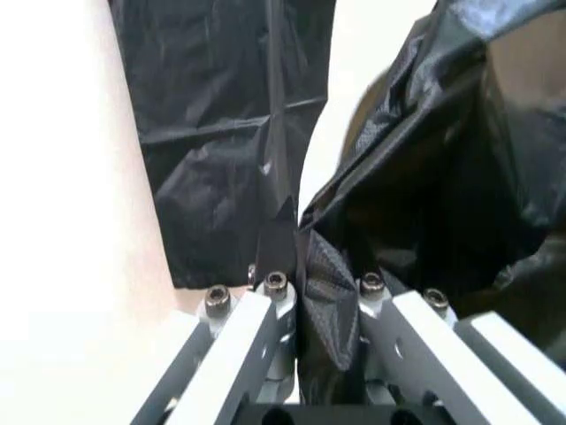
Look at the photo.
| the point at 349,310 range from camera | 86 millimeters. |
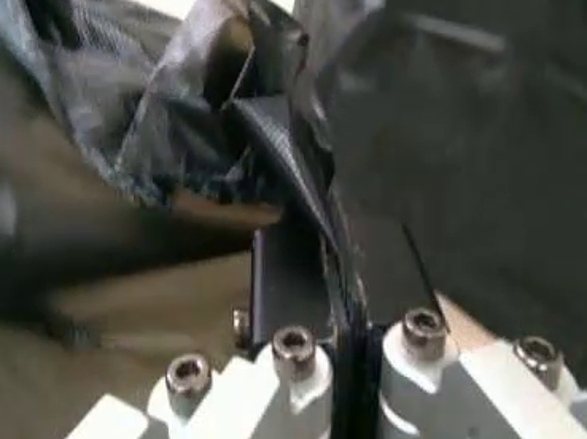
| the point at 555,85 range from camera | 280 millimeters. |
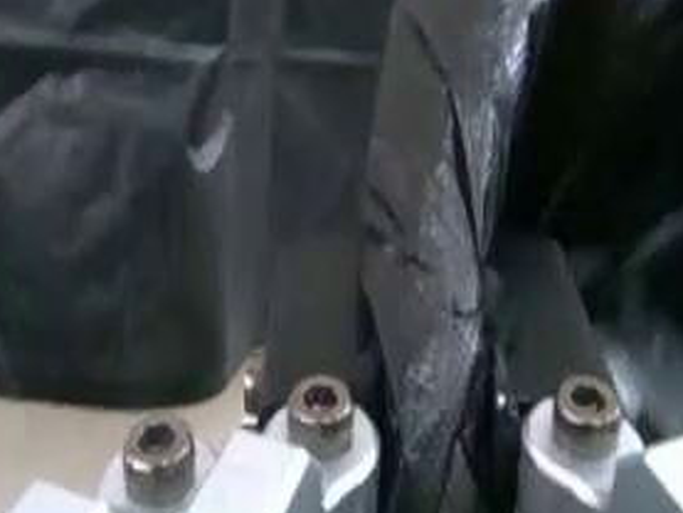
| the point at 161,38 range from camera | 381 millimeters. |
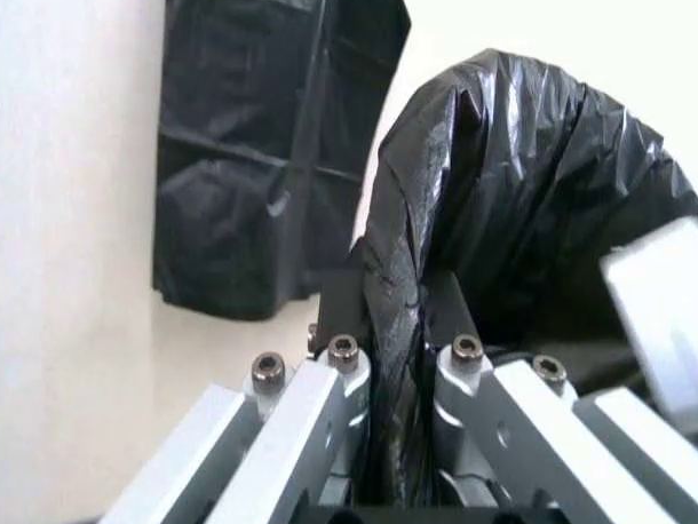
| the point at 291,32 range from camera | 378 millimeters. |
